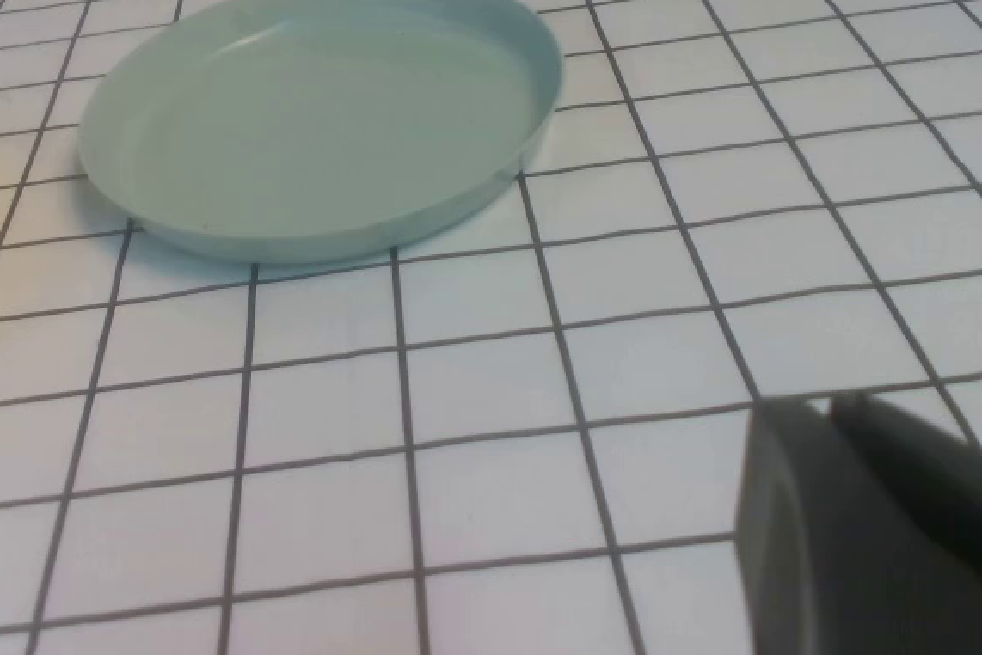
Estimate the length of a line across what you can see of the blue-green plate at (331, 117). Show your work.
Real size: about 18.3 cm
Edge pixels: (80, 159), (561, 80)
Size in the image = sqrt((561 - 80)^2 + (159 - 80)^2) = 487 px
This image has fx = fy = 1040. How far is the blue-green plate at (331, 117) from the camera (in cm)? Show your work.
Depth = focal length * real size / size in the image = 1040 * 18.3 / 487 = 39.1 cm
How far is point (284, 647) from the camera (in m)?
0.254
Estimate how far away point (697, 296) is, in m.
0.327
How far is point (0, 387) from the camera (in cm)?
33.3
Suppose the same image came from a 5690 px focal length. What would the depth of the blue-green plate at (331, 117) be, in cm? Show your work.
Depth = focal length * real size / size in the image = 5690 * 18.3 / 487 = 213.8 cm
